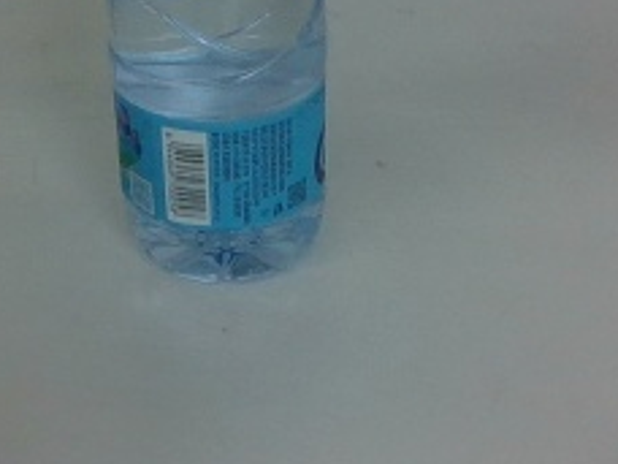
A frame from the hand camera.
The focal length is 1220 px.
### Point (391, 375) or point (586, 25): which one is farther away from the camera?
Point (586, 25).

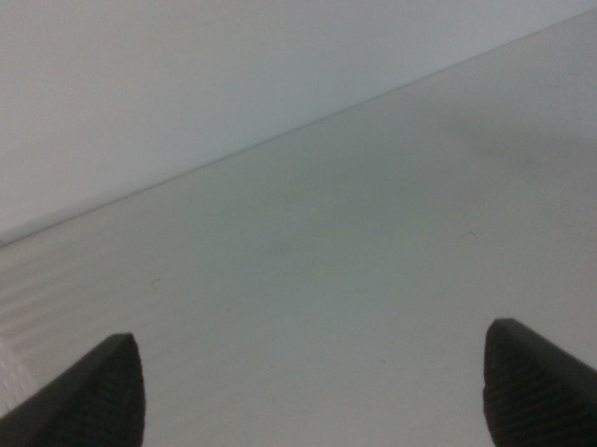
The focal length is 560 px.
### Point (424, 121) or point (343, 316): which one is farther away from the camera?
Point (424, 121).

